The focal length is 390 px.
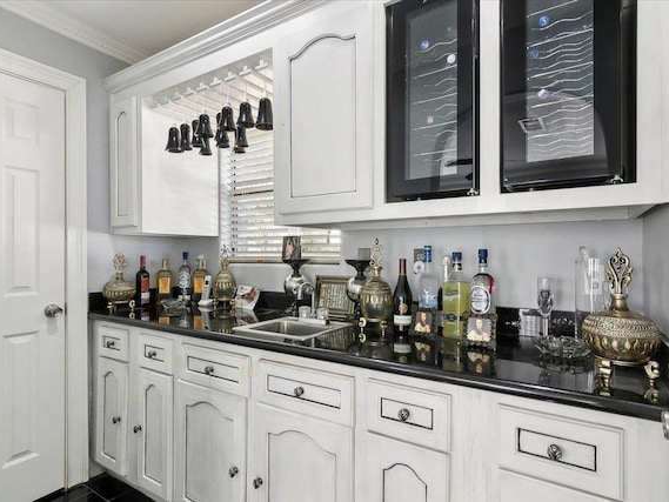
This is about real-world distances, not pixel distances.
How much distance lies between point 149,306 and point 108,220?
585 mm

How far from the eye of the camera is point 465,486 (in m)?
1.06

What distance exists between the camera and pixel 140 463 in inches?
75.7

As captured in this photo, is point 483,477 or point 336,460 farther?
point 336,460

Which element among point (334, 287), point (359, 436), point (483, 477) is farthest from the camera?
point (334, 287)

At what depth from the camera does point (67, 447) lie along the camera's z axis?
2159 millimetres

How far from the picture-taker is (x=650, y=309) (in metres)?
1.29

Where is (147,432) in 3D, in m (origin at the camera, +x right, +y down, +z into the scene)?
(-0.92, 0.89, 1.91)

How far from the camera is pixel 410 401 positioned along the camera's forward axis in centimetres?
115

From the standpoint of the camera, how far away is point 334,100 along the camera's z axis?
1.55m

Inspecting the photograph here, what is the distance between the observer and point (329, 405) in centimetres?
131

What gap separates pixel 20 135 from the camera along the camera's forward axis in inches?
78.6

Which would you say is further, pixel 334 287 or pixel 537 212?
pixel 334 287

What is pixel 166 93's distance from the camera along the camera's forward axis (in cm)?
216

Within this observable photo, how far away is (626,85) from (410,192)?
654mm

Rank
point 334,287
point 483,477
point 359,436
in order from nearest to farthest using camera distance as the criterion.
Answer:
point 483,477 → point 359,436 → point 334,287

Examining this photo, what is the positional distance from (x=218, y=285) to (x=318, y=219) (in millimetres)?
1005

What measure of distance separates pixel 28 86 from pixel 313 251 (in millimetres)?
1729

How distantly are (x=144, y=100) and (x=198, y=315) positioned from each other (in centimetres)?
127

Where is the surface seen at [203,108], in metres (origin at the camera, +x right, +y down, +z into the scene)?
(-0.72, -0.78, 2.13)

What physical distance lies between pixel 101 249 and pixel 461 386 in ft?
7.24

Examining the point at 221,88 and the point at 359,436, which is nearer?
the point at 359,436

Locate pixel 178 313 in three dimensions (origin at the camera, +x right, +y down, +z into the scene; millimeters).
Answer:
(-862, 344, 2138)
